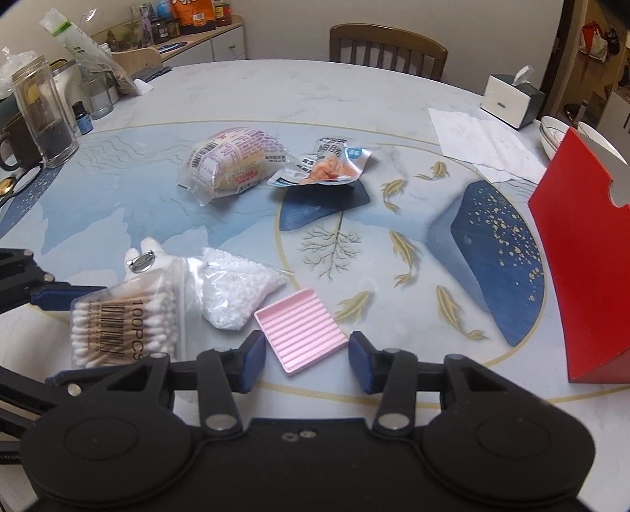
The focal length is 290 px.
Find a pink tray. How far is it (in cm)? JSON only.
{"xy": [300, 331], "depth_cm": 16.1}
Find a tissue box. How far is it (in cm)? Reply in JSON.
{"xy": [517, 105], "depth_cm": 34.5}
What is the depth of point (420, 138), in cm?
31.3
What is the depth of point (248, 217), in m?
0.228
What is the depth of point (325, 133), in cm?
30.8
